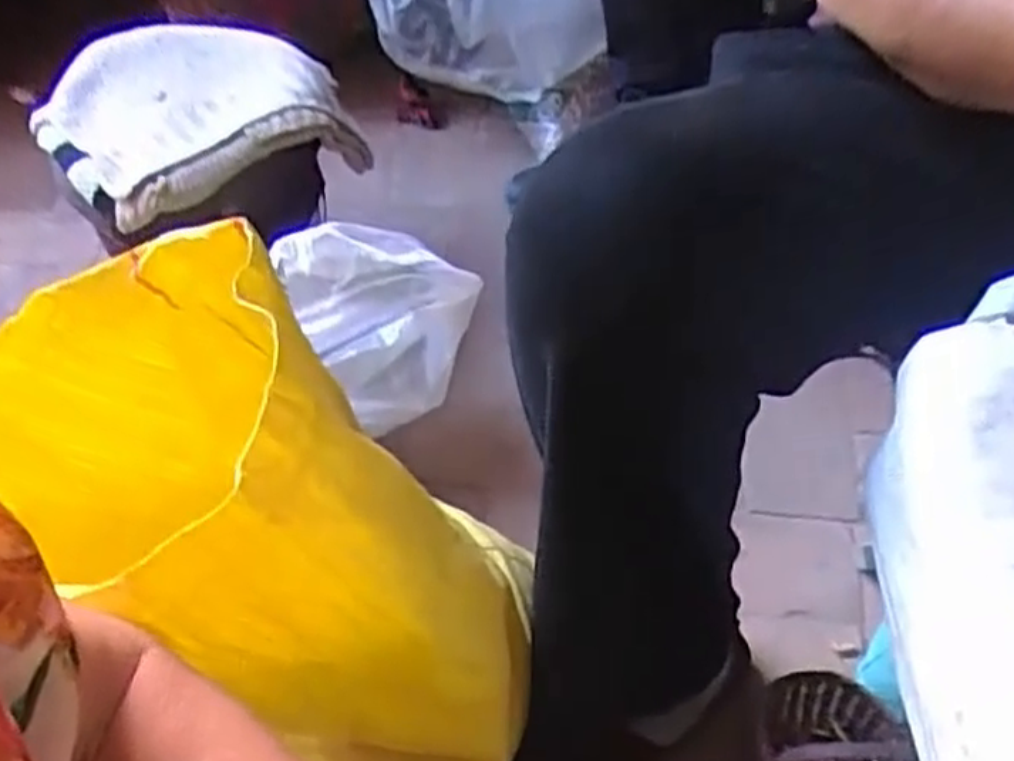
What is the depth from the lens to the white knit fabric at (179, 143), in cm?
94.0
